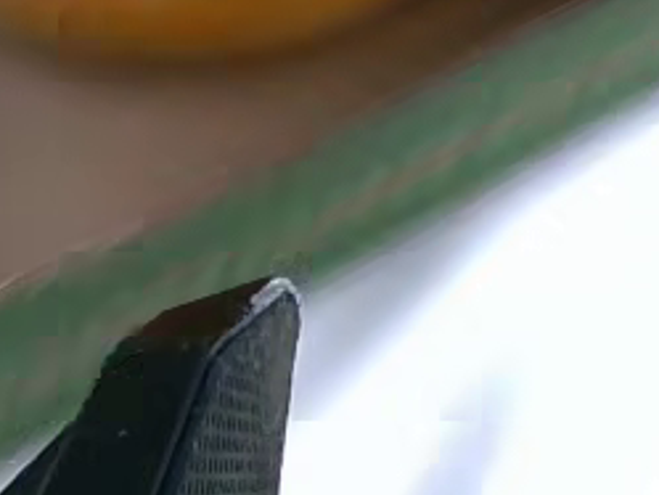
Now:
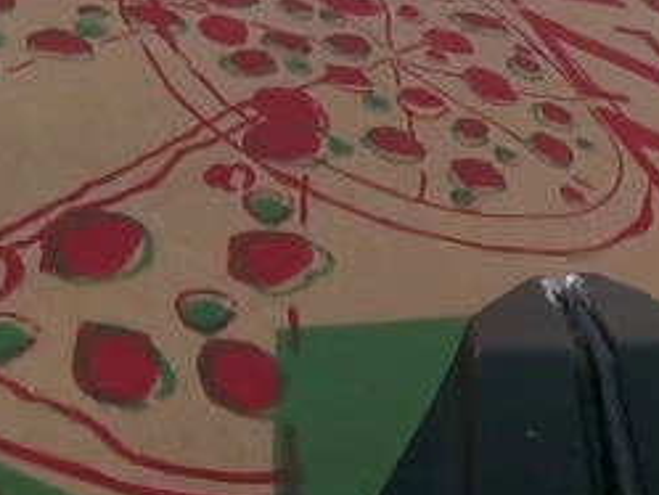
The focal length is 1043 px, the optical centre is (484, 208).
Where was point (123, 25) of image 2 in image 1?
out of view
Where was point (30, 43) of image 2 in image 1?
out of view
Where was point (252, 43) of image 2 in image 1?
out of view
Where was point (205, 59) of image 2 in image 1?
out of view
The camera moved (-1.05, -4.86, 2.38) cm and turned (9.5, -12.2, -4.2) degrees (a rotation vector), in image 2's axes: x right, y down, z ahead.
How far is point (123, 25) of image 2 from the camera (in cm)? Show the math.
Same point in image 1: out of view, so can't triangulate
Estimated depth ≈ 14.3 cm
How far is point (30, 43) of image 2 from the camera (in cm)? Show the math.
Same point in image 1: out of view, so can't triangulate
Estimated depth ≈ 13.3 cm
